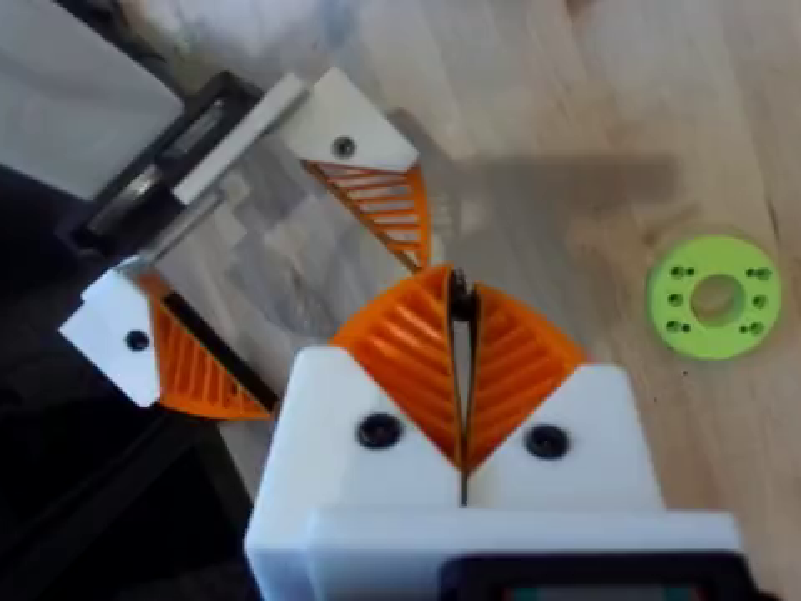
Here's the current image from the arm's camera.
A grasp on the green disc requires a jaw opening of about 90 mm.
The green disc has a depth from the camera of 430 mm.
